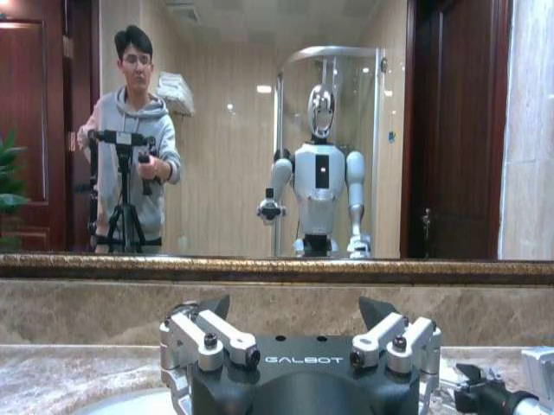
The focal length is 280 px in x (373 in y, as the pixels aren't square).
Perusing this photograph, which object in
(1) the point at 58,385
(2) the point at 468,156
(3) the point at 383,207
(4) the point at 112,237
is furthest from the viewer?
(3) the point at 383,207

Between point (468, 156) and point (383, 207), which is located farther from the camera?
point (383, 207)

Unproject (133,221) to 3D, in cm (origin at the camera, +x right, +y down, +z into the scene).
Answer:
(-45.6, 2.3, 89.3)

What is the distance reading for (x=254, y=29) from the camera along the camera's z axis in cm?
275.2

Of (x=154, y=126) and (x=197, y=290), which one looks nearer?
(x=197, y=290)

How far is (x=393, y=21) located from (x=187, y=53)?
1.969 metres

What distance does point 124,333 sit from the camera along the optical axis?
20.21 inches

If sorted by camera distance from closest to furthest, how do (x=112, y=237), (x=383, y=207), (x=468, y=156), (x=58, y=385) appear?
(x=58, y=385), (x=112, y=237), (x=468, y=156), (x=383, y=207)

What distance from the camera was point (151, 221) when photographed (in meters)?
0.963

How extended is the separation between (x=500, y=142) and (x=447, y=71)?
600mm

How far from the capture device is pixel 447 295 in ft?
1.759

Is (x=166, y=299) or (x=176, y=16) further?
(x=176, y=16)

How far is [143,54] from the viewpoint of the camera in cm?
96.2

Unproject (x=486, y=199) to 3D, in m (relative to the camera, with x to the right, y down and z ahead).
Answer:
(0.968, -0.044, 1.330)

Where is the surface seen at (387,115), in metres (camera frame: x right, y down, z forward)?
(0.851, -0.573, 2.261)

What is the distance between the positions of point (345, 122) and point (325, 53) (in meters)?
0.488

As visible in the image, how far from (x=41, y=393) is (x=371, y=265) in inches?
21.55

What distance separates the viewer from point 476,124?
4.695ft

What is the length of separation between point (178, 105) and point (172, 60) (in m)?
0.406

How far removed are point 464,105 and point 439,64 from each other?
34.8cm

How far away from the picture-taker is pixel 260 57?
297.9 cm

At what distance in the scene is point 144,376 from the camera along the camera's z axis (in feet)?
1.517

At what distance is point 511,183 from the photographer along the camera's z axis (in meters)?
1.168
